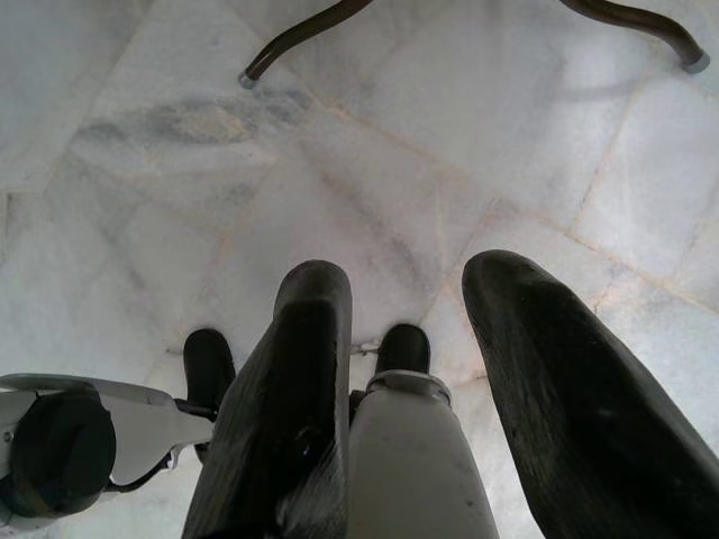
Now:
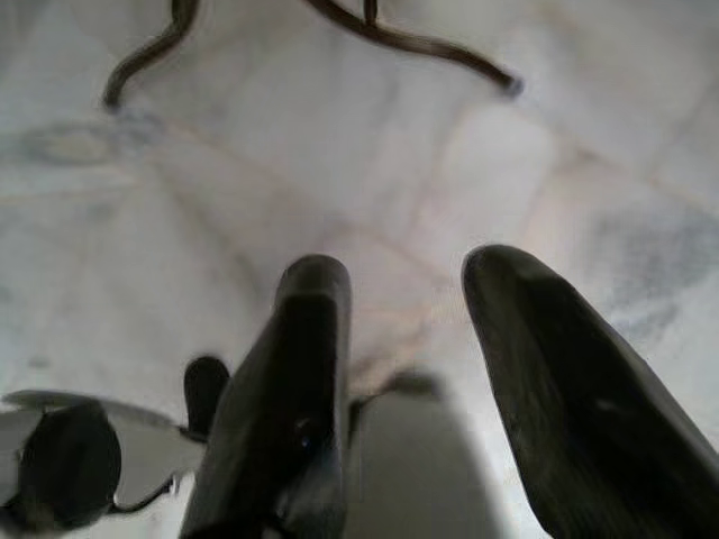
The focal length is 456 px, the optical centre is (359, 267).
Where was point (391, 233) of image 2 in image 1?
[560, 218]
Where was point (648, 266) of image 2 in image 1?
out of view
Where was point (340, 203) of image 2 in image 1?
[504, 186]
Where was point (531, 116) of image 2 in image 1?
[716, 93]
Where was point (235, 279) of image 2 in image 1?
[390, 264]
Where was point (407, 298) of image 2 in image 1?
[578, 286]
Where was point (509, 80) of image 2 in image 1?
[699, 54]
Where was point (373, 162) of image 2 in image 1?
[538, 142]
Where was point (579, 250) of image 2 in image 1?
out of view
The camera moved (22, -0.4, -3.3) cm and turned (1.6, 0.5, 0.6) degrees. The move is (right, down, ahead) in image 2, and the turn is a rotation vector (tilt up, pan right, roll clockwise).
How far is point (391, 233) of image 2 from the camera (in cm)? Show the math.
In image 1: (560, 218)
Lens distortion: small
Corrected for the turn = (560, 218) rotated by (-1.6, -0.5, -0.6) degrees = (554, 229)
Parallax in x = 554 - 391 = 163 px
Pixels from centre = 554 - 359 = 195 px
Depth = (focal length × move right - pixels from centre × move ahead) / parallax = (456 × 22 - 195 × (-3.3)) / 163 = (10032 - (-643.5)) / 163 = 10675.5 / 163 = 65.5 cm
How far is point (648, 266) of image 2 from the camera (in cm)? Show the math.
In image 1: out of view, so can't triangulate
Depth by eye ≈ 60.5 cm
